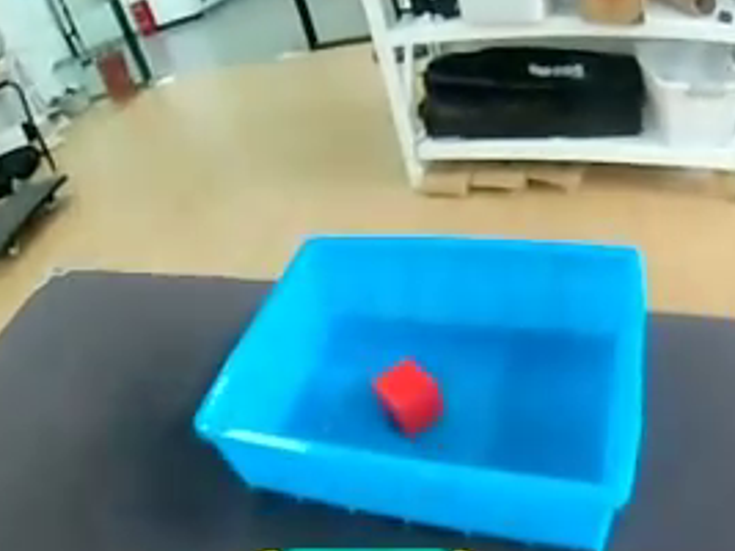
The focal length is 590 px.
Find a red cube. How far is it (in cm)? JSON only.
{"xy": [406, 387], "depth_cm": 34.4}
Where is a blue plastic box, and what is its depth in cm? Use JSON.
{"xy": [521, 329], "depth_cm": 39.0}
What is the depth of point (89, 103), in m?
3.834
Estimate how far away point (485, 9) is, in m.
1.358
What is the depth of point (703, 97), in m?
1.358
